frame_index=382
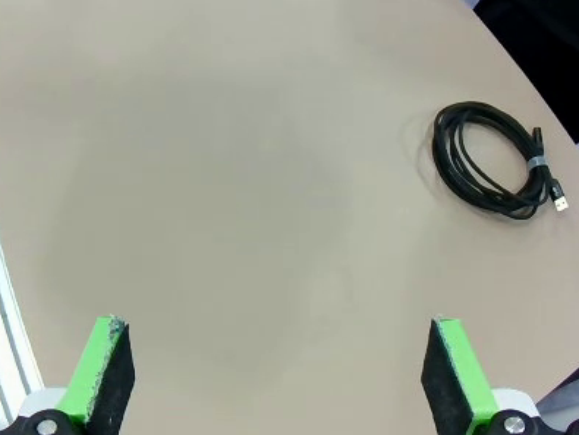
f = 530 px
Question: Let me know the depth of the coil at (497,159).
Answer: Close to 20.7in.

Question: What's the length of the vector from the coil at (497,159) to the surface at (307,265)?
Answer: approx 9.6in

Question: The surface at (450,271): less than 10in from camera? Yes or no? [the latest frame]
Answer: No.

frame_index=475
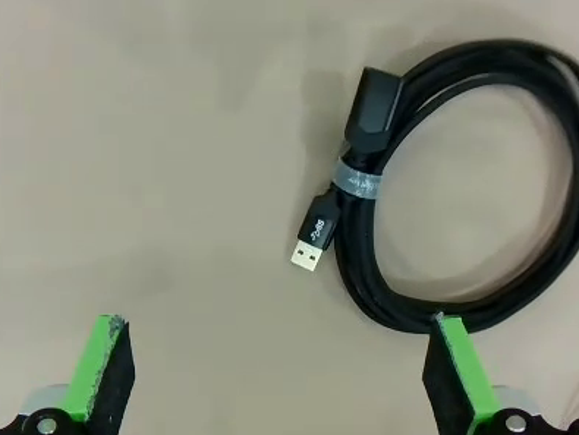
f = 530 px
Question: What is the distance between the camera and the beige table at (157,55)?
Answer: It's about 7.9in away.

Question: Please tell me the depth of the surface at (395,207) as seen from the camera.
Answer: Looks like 9.5in.

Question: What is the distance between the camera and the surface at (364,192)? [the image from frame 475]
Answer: About 8.4in from the camera.

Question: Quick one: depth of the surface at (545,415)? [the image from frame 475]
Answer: It's roughly 12.5in from the lens.

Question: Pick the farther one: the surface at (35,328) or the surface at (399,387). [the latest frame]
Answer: The surface at (399,387) is the farther one.

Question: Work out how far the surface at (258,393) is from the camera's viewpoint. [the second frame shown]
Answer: 10.5in.

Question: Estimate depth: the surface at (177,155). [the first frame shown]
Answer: Roughly 18.0in from the viewpoint.

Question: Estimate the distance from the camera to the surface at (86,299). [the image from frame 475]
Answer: 9.2in, roughly.

